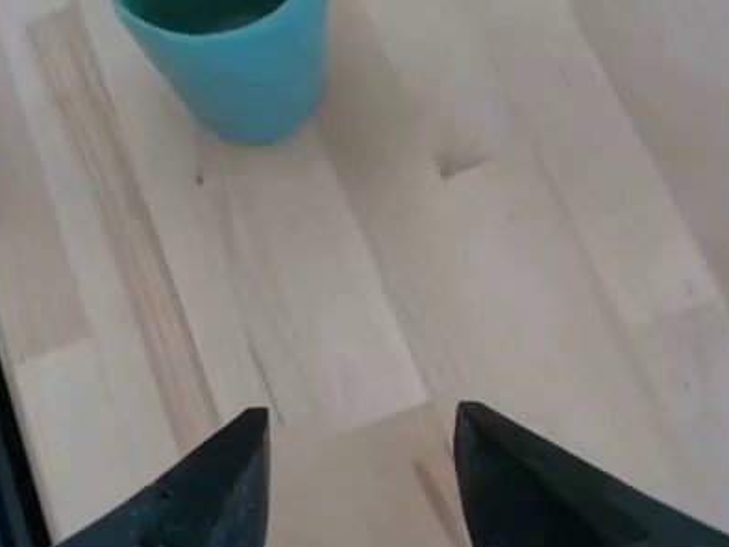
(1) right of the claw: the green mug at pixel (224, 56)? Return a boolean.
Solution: false
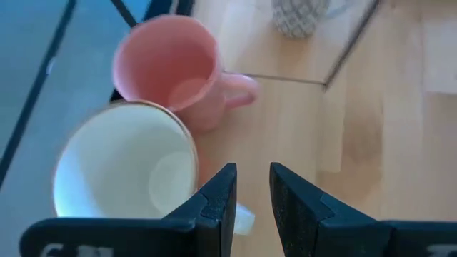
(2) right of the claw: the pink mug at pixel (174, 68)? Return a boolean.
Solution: false
